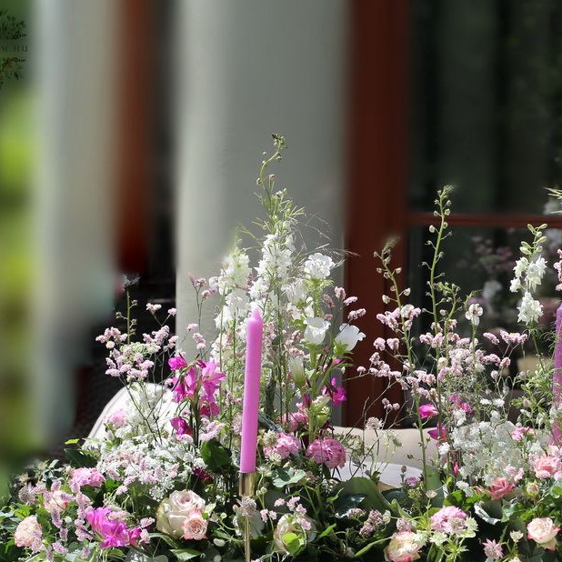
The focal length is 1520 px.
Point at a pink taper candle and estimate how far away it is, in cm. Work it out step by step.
Pixel: (252, 389)
Endpoints: (247, 470), (254, 306)
Size in pixels = √((254 - 247)² + (470 - 306)²) = 164 px
Physical size ≈ 23.5 cm
Distance = focal length × physical size / size in pixels = 1520 × 23.5 / 164 = 217.8 cm
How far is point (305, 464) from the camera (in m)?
2.410
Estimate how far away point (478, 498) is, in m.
2.353
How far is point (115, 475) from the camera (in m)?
2.398
